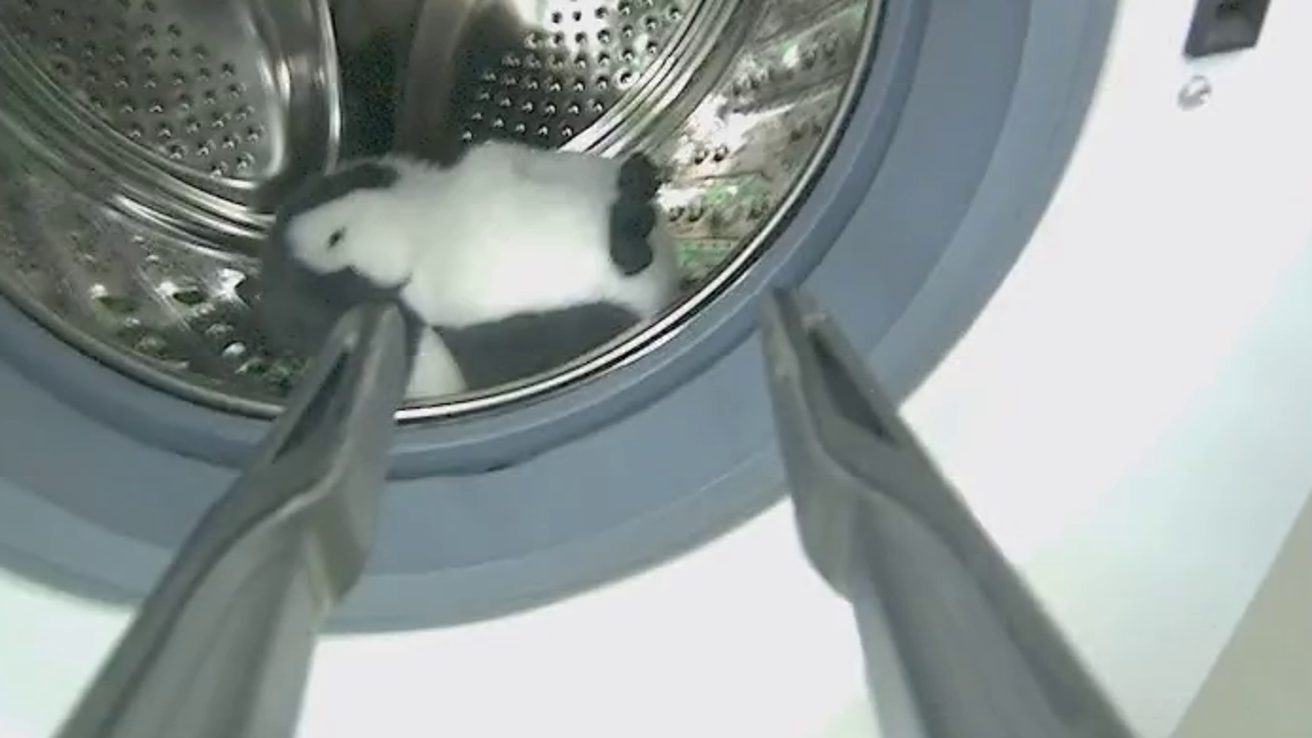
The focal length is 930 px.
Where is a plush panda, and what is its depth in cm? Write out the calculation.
Location: (508, 239)
Opposite edges: (259, 299), (670, 240)
Span in the image = √((670 - 259)² + (299 - 240)²) = 415 px
Real span ≈ 20.4 cm
Distance = focal length · real span / span in the image = 930 · 20.4 / 415 = 45.7 cm
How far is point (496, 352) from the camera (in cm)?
42.9
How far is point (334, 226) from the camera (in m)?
0.458
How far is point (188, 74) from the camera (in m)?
0.558
